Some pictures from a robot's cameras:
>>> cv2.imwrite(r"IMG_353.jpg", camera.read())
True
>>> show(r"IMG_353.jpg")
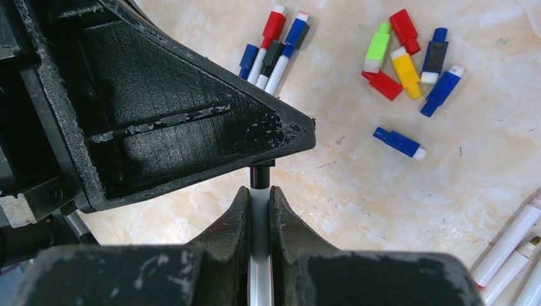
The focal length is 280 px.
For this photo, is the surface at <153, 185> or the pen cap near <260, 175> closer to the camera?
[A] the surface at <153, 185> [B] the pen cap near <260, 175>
A
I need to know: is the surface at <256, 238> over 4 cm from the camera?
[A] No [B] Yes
B
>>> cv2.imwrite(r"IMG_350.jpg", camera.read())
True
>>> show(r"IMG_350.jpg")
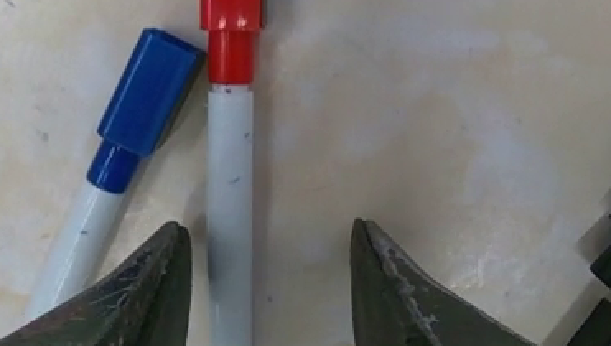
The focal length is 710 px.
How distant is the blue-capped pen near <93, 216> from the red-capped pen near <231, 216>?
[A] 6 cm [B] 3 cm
B
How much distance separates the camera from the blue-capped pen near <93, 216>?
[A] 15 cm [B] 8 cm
A
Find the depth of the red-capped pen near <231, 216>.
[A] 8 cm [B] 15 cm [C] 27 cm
B
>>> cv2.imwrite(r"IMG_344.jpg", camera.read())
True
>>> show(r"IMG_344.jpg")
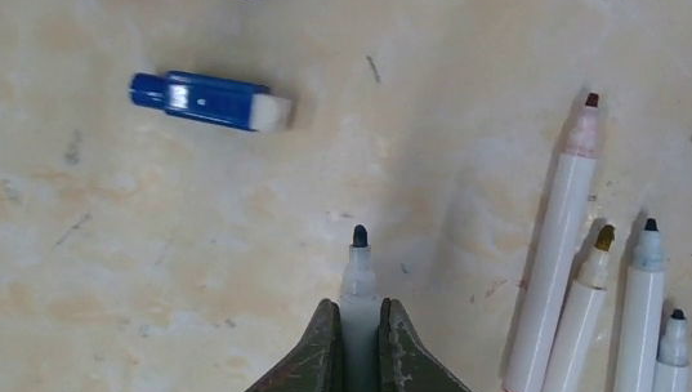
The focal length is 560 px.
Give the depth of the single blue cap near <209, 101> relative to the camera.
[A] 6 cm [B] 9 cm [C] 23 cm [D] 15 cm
D
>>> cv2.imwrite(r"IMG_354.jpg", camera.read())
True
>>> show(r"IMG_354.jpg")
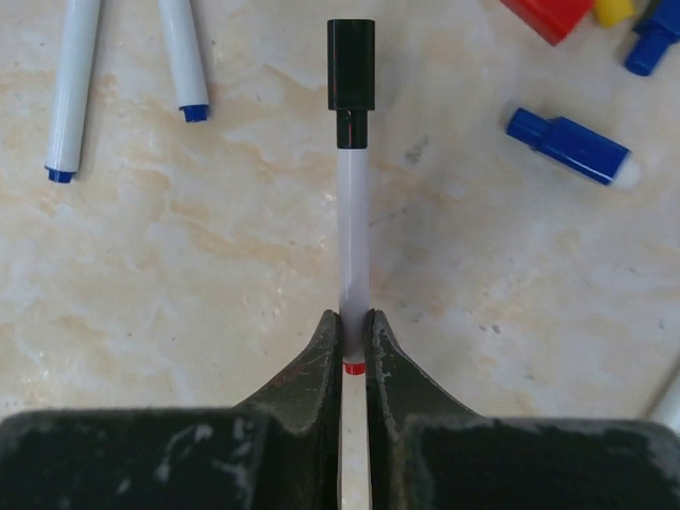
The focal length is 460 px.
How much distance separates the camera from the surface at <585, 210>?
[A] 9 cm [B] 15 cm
B
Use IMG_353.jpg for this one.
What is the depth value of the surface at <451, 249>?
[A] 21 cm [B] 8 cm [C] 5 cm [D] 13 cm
A
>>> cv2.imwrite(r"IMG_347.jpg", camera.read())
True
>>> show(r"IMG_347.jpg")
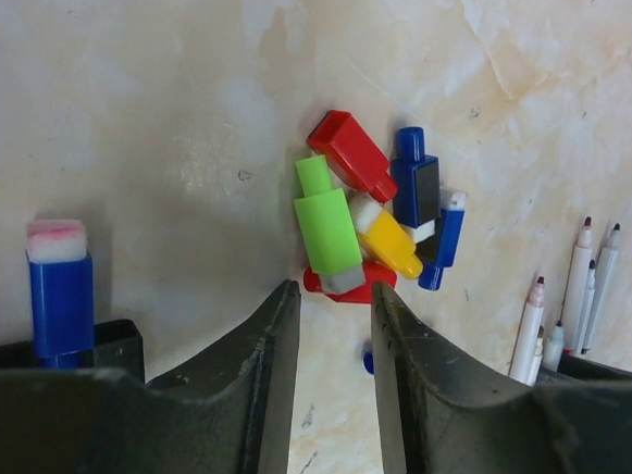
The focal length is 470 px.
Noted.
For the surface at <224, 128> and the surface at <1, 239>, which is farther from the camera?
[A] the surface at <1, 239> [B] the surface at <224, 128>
B
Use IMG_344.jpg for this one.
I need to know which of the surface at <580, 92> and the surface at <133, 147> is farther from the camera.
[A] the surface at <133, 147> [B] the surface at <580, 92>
A
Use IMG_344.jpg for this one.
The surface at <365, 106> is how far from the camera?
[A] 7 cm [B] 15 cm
B
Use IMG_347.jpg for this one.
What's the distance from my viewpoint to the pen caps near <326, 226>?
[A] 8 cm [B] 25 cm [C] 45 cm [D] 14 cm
D
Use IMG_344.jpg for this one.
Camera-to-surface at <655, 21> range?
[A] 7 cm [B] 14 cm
B
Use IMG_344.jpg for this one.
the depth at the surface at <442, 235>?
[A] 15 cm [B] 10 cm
A
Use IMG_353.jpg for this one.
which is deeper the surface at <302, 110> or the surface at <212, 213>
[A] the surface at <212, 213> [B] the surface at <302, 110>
A
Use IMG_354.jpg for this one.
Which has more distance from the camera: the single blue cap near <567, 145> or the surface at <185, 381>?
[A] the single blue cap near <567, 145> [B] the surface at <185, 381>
B
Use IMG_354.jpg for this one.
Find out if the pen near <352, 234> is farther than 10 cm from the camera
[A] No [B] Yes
B
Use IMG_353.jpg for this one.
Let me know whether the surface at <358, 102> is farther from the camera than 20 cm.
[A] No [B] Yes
B
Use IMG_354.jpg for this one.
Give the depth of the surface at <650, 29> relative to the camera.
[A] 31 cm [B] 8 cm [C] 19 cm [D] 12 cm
D
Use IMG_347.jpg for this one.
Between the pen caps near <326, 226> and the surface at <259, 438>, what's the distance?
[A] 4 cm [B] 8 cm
B
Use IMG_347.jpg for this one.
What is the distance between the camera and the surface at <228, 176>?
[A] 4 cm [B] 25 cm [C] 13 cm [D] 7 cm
C
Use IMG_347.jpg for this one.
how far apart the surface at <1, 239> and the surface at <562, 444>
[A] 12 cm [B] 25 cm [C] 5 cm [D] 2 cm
A
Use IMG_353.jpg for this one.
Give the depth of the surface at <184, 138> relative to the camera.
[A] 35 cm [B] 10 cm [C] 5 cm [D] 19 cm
B
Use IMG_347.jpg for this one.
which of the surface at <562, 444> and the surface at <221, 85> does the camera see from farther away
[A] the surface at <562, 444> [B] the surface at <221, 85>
B
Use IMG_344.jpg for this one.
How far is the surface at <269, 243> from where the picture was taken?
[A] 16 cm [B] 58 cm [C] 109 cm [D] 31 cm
A
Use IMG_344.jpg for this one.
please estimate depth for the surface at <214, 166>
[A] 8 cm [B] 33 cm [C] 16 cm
C
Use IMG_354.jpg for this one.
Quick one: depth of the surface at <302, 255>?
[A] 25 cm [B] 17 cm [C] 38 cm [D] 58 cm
B
